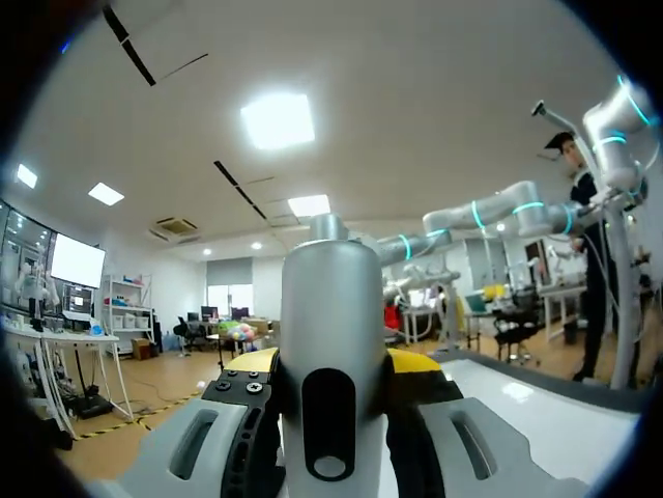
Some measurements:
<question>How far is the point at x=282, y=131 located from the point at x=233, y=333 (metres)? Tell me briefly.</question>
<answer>A string stretched from the point at x=282, y=131 to the point at x=233, y=333 would measure 1.98 metres.</answer>
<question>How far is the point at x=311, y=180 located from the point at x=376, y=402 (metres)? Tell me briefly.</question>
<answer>A string stretched from the point at x=311, y=180 to the point at x=376, y=402 would measure 2.96 metres.</answer>
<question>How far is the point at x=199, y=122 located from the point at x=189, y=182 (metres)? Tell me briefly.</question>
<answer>A string stretched from the point at x=199, y=122 to the point at x=189, y=182 would measure 1.07 metres.</answer>
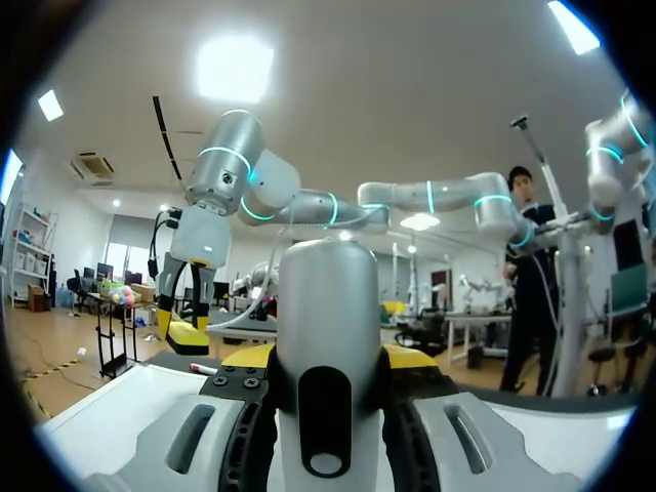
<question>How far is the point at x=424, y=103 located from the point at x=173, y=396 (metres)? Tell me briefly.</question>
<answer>A string stretched from the point at x=424, y=103 to the point at x=173, y=396 would measure 2.37 metres.</answer>
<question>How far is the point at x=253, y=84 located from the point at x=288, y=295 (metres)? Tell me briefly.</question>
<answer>A string stretched from the point at x=253, y=84 to the point at x=288, y=295 would measure 2.00 metres.</answer>
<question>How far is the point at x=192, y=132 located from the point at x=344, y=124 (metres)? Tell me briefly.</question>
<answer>A string stretched from the point at x=192, y=132 to the point at x=344, y=124 would measure 1.76 metres.</answer>
